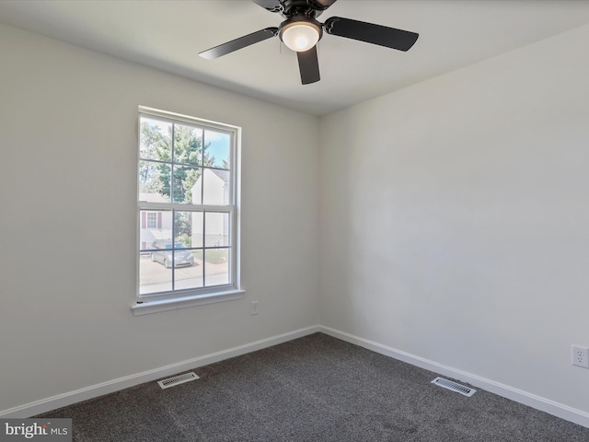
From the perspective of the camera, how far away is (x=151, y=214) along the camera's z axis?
2715mm

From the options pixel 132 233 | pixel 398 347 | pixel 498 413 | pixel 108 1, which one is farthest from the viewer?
pixel 398 347

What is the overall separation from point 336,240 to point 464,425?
2.00 metres

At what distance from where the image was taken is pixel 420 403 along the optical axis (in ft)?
7.58

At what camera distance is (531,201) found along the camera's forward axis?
228cm

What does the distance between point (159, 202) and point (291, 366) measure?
1785mm

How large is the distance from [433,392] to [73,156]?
3059 millimetres

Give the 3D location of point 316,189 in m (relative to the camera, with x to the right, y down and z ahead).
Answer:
(0.25, -0.36, 3.85)

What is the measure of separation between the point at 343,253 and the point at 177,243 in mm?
1701

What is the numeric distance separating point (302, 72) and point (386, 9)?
0.57 metres

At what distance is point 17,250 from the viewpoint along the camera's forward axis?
6.95 feet

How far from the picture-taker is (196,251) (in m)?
2.97

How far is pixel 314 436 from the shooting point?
1977mm

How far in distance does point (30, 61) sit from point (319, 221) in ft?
9.24

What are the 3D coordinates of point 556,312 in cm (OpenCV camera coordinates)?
(170, 59, 218)

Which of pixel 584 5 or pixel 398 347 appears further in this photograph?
pixel 398 347

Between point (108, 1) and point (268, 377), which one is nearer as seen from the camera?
point (108, 1)

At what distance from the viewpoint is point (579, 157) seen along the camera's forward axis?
6.89 feet

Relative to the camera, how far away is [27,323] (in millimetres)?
2148

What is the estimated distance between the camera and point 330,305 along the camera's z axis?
3.72m

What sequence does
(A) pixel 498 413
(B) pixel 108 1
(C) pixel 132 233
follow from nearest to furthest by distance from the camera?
1. (B) pixel 108 1
2. (A) pixel 498 413
3. (C) pixel 132 233

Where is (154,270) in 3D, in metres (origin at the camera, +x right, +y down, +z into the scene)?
(-1.14, 0.40, 2.73)

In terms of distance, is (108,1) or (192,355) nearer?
(108,1)
